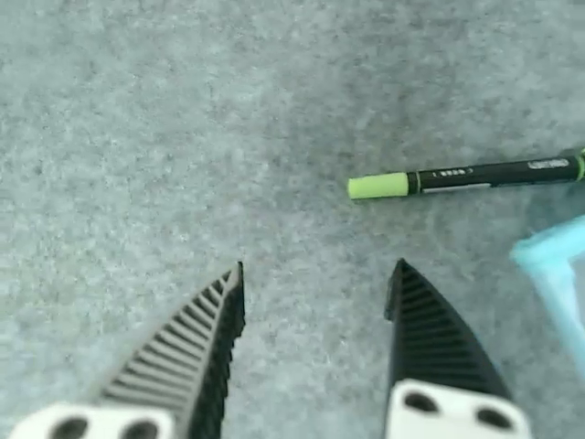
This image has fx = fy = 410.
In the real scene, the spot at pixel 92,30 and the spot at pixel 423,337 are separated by 21.1 cm, point to point.
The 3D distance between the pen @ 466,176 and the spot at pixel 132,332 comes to 16.9 cm.
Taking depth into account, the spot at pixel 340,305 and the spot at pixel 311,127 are 8.4 cm apart.
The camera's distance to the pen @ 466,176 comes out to 17.6 cm.
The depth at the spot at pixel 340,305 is 18.7 cm.
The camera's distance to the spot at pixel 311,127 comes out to 19.3 cm.
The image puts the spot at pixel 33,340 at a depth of 20.4 cm.
